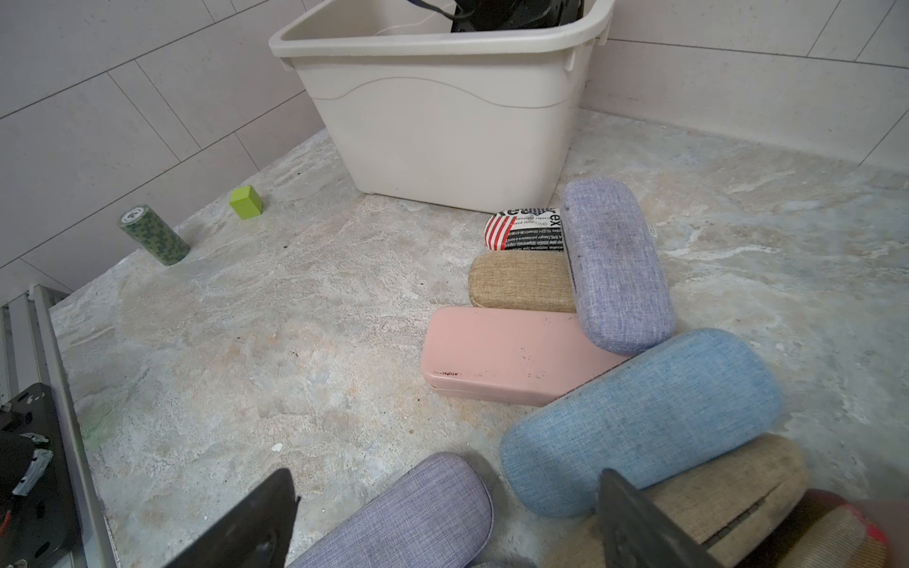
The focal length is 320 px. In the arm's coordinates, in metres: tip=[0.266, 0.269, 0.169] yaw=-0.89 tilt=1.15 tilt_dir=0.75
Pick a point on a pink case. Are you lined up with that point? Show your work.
Pink case: pixel (500, 356)
Spot straight below the gripper: (477, 534)
Error right in the picture ≈ 0.026 m
Error up in the picture ≈ 0.109 m
Picture right, in the arm's axes = (cos(yaw), sin(yaw)) = (cos(-0.89), sin(-0.89)) = (0.629, -0.777)
Picture up, in the arm's axes = (-sin(yaw), cos(yaw)) = (0.777, 0.629)
Move = error right * picture right + error up * picture up = 0.026 * (0.629, -0.777) + 0.109 * (0.777, 0.629) = (0.101, 0.048) m
New position = tip + move = (0.266, 0.269) + (0.101, 0.048) = (0.367, 0.317) m
Distance to move = sqrt(0.101^2 + 0.048^2) = 0.112 m
Lined up (within 0.02 m)? 0.112 >= 0.02, so no
